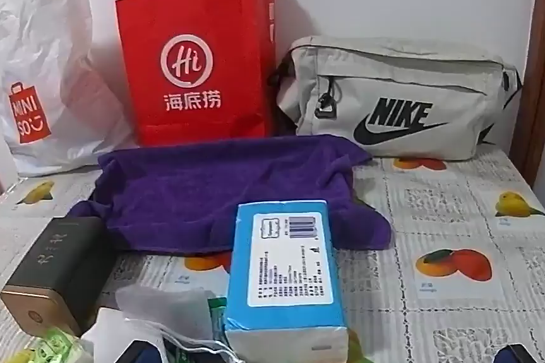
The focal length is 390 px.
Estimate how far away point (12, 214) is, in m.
0.468
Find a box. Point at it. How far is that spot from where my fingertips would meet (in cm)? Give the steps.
Where the fingertips would meet: at (331, 340), depth ≈ 12.9 cm
Box: at (282, 312), depth ≈ 27.7 cm
Forward = object depth - fingertip depth = 27.7 - 12.9 = 14.8 cm
Right of the fingertips ≈ -3.4 cm
Down from the fingertips ≈ 2.1 cm
Total distance = √(forward² + right² + down²) = √(14.8² + (-3.4)² + 2.1²) = 15.3 cm
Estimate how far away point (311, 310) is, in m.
0.279
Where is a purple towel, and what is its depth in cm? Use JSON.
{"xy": [160, 199], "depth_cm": 48.9}
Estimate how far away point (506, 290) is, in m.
0.370
